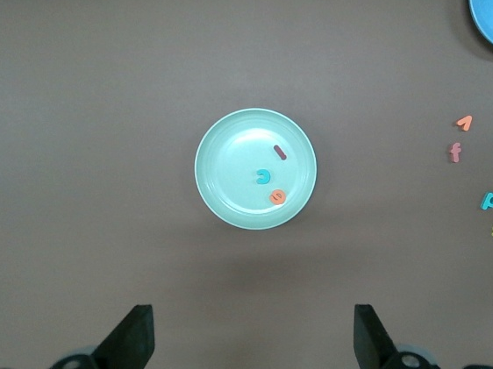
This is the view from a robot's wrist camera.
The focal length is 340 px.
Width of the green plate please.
19.8 centimeters
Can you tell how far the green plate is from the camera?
57.0 centimeters
